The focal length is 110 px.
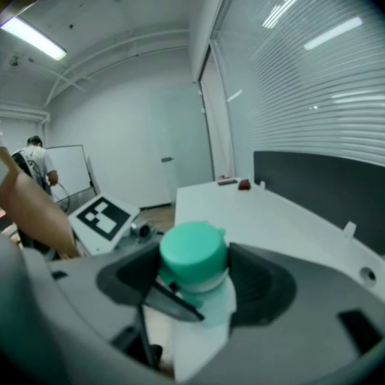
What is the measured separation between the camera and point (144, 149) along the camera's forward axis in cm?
204.9

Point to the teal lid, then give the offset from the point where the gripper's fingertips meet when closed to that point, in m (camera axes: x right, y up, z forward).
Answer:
[192,253], offset (0.008, 0.007, -0.032)

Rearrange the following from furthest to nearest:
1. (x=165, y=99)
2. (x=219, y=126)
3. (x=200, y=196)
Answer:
(x=219, y=126) > (x=165, y=99) > (x=200, y=196)

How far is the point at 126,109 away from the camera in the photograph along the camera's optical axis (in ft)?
5.709

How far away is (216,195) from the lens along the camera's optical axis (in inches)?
28.94

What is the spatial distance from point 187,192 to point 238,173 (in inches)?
21.77

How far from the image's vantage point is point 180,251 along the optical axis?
0.078m

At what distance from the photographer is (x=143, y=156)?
6.873 feet

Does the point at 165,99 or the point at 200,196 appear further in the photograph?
the point at 165,99

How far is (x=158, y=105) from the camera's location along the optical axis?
1621mm

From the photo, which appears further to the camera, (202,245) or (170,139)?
(170,139)

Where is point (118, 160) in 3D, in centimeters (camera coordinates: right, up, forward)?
(-154.3, 66.1, 206.1)

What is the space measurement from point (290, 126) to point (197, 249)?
0.668m

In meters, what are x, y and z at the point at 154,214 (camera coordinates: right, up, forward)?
(-0.775, -0.456, 2.228)

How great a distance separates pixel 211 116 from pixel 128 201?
254.7 cm

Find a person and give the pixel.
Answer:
(36, 162)

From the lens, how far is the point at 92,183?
83.45 inches

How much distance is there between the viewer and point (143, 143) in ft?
6.602

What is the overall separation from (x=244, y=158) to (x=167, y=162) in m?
1.414
